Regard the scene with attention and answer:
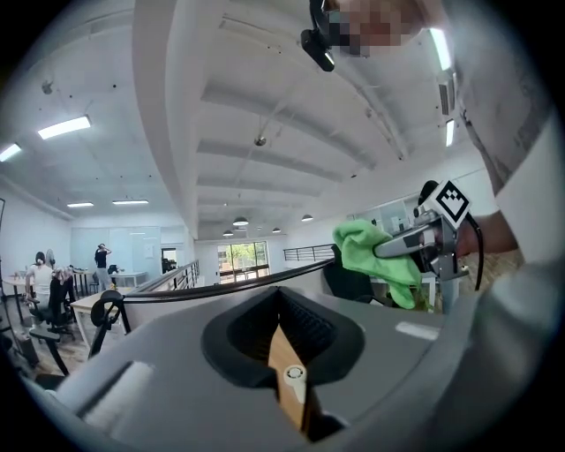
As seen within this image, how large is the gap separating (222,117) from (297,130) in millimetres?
1551

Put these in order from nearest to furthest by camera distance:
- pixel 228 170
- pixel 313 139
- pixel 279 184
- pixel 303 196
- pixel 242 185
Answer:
pixel 313 139 < pixel 228 170 < pixel 242 185 < pixel 279 184 < pixel 303 196

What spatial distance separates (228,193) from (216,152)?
2294 mm

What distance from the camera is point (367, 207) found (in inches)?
194.43

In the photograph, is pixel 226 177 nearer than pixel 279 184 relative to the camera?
Yes

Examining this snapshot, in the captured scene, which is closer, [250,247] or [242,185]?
[242,185]

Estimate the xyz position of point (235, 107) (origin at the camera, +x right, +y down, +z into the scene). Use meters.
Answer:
(-0.724, -1.937, 1.722)

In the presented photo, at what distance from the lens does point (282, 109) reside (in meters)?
2.09

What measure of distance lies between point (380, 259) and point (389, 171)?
593.4cm

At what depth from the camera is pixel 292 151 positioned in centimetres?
348.1

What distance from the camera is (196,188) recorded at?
4.16 meters

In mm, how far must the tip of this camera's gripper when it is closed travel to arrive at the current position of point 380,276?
179

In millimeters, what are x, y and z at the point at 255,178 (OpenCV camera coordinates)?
(-849, -1642, 4621)

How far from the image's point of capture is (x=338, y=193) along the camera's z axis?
19.202 ft

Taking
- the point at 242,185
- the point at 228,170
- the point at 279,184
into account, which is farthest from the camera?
the point at 279,184

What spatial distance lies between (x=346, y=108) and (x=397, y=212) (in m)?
4.63

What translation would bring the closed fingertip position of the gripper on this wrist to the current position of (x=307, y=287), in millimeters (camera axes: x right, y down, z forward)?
(202, 414, 807)

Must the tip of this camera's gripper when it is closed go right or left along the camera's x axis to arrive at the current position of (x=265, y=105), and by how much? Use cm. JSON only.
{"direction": "left", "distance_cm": 26.0}

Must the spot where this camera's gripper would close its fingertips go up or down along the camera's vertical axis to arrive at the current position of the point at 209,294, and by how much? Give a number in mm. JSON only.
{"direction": "down", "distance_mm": 319}

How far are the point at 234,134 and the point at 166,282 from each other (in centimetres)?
303.3

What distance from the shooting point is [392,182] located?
158.43 inches

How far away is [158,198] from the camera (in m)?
3.61

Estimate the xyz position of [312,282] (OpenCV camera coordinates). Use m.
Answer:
(0.250, 0.447, 0.947)

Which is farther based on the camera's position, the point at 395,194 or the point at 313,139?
the point at 395,194

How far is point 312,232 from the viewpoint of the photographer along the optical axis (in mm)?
6351

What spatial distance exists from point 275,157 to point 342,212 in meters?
3.97

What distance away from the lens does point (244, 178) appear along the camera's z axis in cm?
448.4
